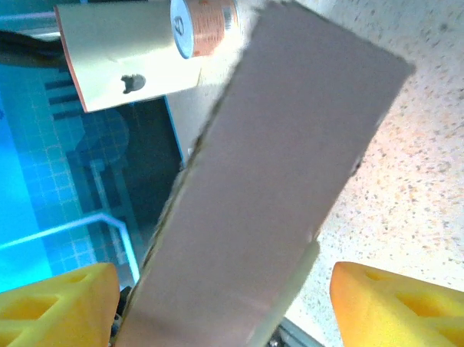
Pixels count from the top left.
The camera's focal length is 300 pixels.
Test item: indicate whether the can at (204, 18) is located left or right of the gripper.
My answer: left.
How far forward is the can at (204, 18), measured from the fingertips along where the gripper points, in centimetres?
About 30.8 cm along the axis.
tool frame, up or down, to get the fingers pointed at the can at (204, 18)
Move the gripper up.
